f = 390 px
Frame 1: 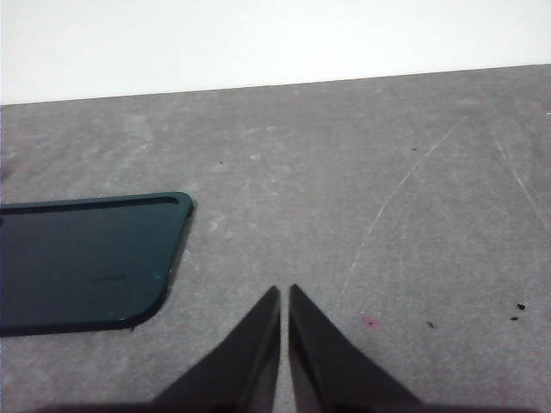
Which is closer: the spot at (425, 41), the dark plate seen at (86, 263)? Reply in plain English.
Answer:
That would be the dark plate seen at (86, 263).
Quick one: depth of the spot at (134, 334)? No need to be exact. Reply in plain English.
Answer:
26 cm from the camera.
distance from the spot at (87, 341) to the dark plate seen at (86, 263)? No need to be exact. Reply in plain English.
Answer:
They're about 8 cm apart.
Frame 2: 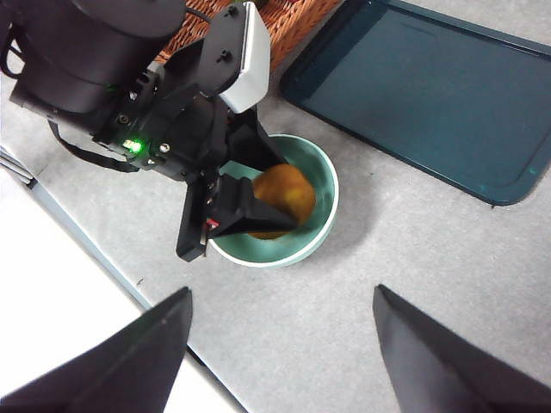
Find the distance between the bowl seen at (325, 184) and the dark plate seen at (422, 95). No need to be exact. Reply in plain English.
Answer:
roughly 14 cm
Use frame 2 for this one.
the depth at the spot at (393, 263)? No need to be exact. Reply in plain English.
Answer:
33 cm, roughly.
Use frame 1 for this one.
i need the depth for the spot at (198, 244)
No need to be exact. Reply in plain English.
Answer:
33 cm, roughly.
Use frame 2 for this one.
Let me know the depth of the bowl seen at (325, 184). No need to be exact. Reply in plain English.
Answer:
That's 34 cm.
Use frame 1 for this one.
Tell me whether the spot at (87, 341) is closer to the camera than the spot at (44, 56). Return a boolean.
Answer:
true
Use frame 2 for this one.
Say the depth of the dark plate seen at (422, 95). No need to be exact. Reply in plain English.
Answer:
Its depth is about 38 cm.
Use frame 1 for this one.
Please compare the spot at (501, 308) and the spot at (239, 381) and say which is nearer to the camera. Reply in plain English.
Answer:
Looks like the spot at (239, 381).
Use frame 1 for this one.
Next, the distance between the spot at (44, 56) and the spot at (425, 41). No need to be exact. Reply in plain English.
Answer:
Approximately 63 cm.
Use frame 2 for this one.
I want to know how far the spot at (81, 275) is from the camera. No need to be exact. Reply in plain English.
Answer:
41 cm, roughly.
